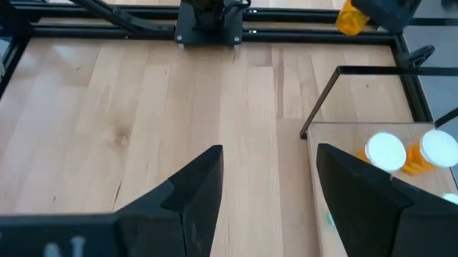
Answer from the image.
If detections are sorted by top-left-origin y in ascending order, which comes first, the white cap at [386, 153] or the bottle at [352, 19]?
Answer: the bottle
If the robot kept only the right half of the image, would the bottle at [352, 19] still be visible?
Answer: yes
